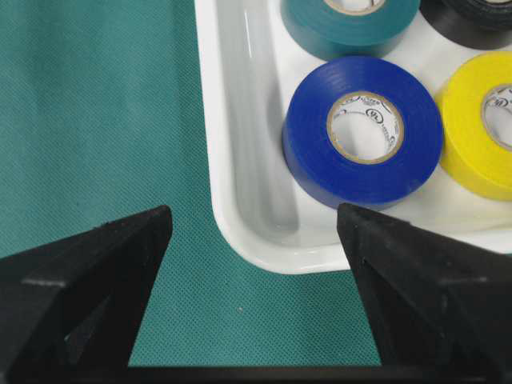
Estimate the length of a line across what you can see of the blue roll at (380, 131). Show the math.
Actual size ≈ 7.4 cm
Edges: (283, 130), (442, 133)
Size in pixels = √((442 - 283)² + (133 - 130)²) = 159 px
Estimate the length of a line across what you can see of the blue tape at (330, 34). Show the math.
Actual size ≈ 5.8 cm
Edges: (288, 30), (403, 30)
Size in pixels = 403 - 288 = 115 px
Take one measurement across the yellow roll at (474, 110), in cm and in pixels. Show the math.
Actual size ≈ 6.6 cm
Edges: (474, 58), (474, 192)
Size in pixels = 192 - 58 = 134 px
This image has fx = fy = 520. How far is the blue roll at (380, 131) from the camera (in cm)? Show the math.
Distance = focal length · actual size / size in pixels = 520 · 7.4 / 159 = 24.2 cm
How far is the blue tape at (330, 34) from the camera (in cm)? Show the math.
Distance = focal length · actual size / size in pixels = 520 · 5.8 / 115 = 26.2 cm
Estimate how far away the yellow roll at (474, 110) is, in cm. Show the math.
Distance = focal length · actual size / size in pixels = 520 · 6.6 / 134 = 25.6 cm
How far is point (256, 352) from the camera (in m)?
0.23
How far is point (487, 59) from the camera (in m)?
0.26
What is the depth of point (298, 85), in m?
0.27
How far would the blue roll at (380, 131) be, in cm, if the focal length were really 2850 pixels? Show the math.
Distance = focal length · actual size / size in pixels = 2850 · 7.4 / 159 = 132.6 cm
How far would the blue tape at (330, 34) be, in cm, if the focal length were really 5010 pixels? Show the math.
Distance = focal length · actual size / size in pixels = 5010 · 5.8 / 115 = 252.7 cm
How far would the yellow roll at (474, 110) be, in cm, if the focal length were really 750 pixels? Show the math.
Distance = focal length · actual size / size in pixels = 750 · 6.6 / 134 = 36.9 cm
